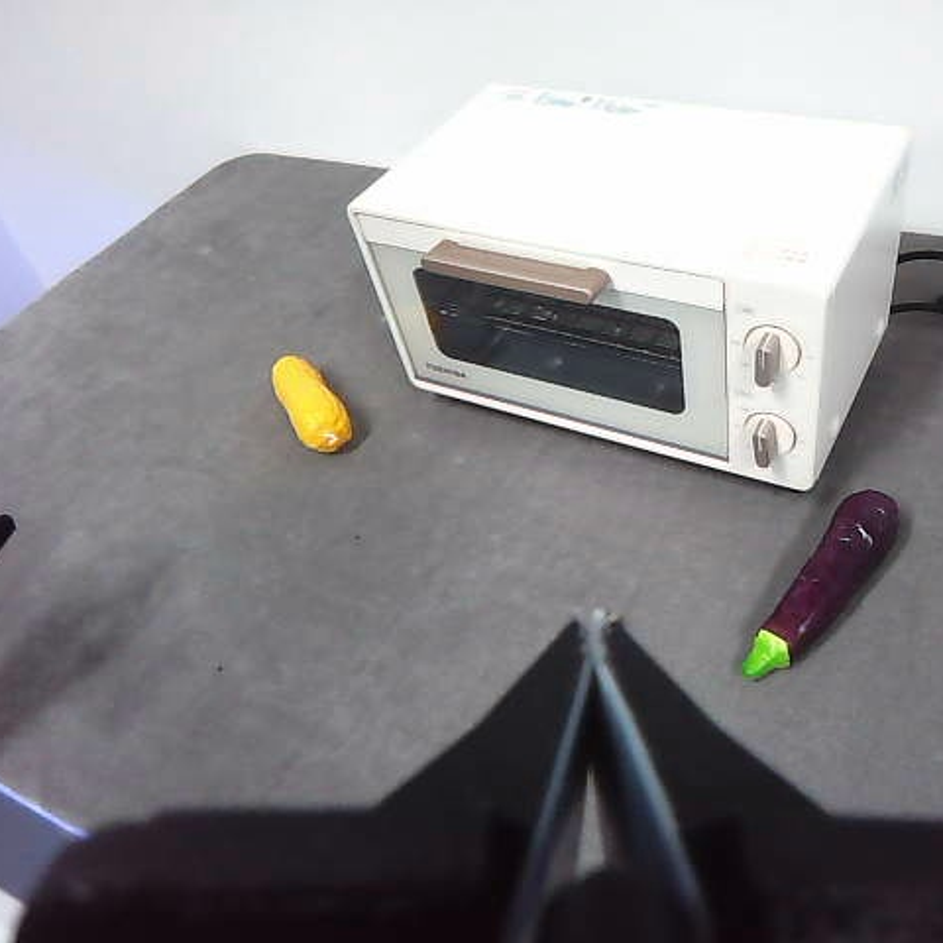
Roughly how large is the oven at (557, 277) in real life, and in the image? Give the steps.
Actual span ≈ 41.0 cm
Opposite edges: (363, 257), (888, 313)
Span in the image = √((888 - 363)² + (313 - 257)²) = 528 px
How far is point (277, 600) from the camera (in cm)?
65.7
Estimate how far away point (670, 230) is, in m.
0.57
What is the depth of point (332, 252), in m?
0.98
